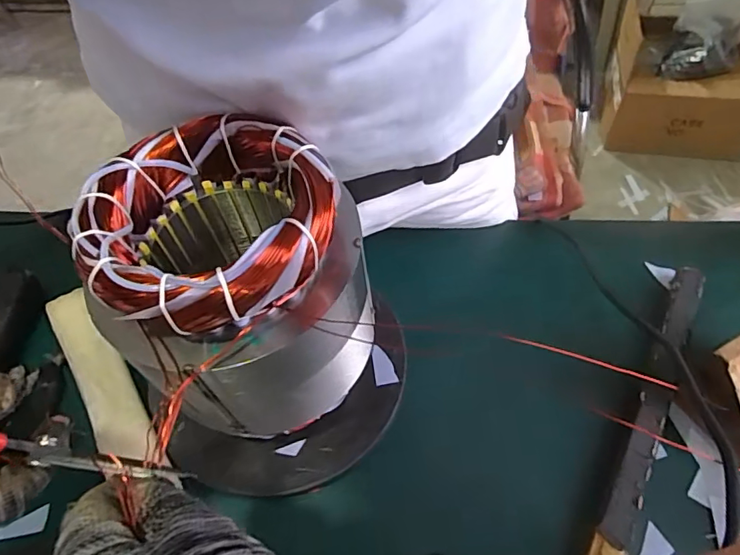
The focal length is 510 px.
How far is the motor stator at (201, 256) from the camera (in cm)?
31.0
